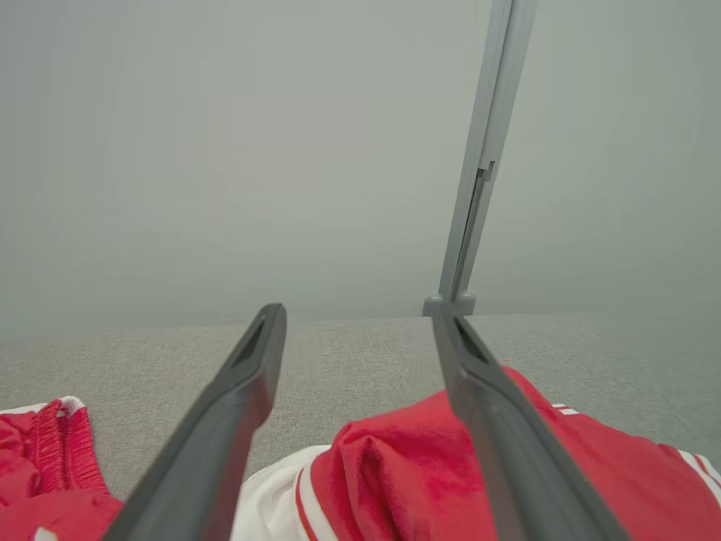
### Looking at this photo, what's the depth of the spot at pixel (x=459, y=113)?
58 cm

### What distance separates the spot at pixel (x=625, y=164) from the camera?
66 cm

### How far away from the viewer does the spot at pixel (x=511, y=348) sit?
37 cm

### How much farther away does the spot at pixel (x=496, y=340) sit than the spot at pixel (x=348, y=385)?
8 cm

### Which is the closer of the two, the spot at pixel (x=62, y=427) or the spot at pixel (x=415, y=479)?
the spot at pixel (x=415, y=479)

